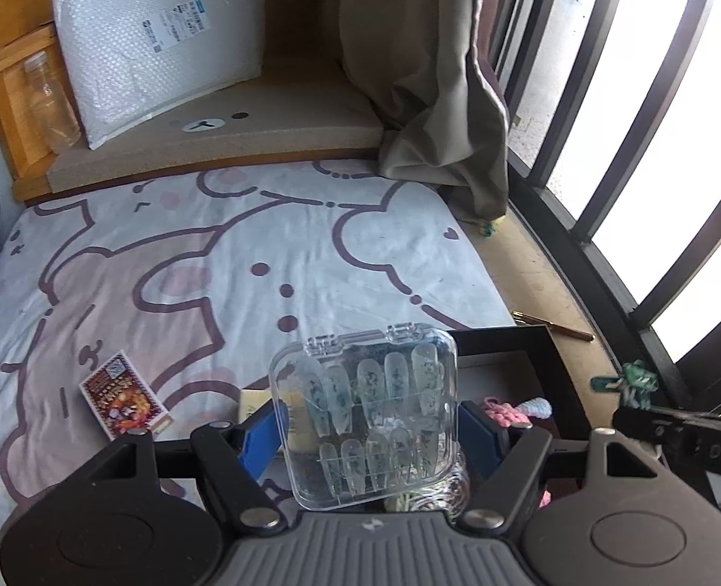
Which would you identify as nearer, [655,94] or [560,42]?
[655,94]

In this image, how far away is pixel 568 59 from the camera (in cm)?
46.9

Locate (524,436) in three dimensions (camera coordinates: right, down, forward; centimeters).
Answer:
(4.3, 3.8, 8.8)

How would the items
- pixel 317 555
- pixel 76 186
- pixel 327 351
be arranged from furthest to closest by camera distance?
pixel 76 186 > pixel 327 351 > pixel 317 555

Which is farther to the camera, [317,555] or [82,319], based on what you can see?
[82,319]

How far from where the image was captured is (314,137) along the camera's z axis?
0.54 meters

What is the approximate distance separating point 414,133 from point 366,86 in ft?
0.73

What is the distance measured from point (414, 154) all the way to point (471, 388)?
371 millimetres

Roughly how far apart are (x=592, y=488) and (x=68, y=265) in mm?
534

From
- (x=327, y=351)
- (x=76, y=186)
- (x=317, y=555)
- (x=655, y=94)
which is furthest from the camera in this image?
(x=76, y=186)

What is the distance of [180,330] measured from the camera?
0.34 metres

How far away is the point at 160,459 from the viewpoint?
82 millimetres

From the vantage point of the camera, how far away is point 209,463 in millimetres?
76

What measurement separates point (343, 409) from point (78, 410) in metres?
0.31

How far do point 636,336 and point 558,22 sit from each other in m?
0.54

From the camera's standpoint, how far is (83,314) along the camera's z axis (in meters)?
0.34

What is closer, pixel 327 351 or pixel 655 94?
pixel 327 351

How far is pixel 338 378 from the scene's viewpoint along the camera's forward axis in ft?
0.41

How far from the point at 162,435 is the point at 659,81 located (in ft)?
2.23

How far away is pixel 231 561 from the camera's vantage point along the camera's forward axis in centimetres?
4.5

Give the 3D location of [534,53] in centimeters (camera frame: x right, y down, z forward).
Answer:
(31.0, -44.1, 53.1)

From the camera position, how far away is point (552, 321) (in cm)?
50.5

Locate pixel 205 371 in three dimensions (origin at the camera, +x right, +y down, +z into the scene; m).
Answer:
(-0.143, 0.071, 0.322)
